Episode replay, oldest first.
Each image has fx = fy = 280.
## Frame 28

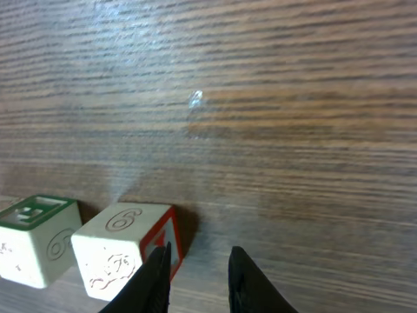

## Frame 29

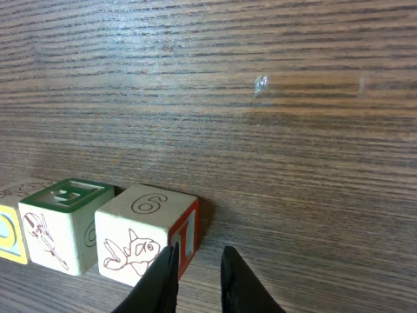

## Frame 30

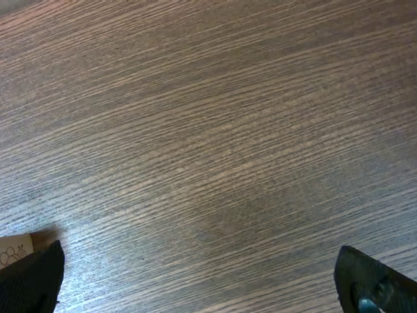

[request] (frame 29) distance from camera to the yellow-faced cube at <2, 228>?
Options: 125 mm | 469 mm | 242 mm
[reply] 125 mm
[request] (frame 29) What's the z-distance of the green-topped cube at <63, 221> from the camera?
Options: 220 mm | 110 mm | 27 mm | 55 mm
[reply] 110 mm
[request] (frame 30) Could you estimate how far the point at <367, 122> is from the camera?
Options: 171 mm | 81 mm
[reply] 171 mm
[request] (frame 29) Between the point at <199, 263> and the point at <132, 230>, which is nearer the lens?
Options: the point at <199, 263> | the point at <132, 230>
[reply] the point at <132, 230>
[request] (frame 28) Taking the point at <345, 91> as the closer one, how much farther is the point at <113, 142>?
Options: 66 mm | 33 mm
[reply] 33 mm
